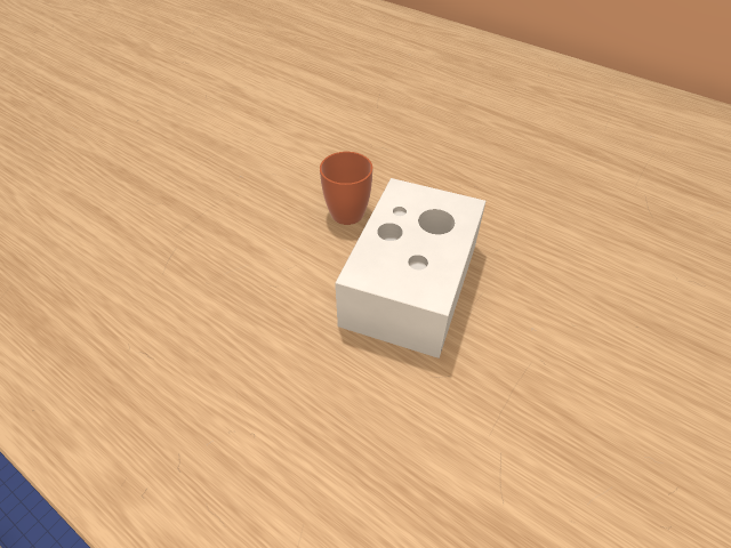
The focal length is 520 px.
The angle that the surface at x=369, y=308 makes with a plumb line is 0 deg.
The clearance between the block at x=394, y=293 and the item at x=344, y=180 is 2.1 cm.
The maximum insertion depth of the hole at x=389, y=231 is 1.6 cm.
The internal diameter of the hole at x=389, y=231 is 2.4 cm.
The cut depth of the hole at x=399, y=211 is 0.5 cm.
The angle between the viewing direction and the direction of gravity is 40 deg.
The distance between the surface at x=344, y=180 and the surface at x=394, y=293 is 20.0 cm.
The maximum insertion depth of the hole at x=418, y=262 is 0.8 cm.
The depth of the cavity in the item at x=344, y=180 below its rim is 6.3 cm.
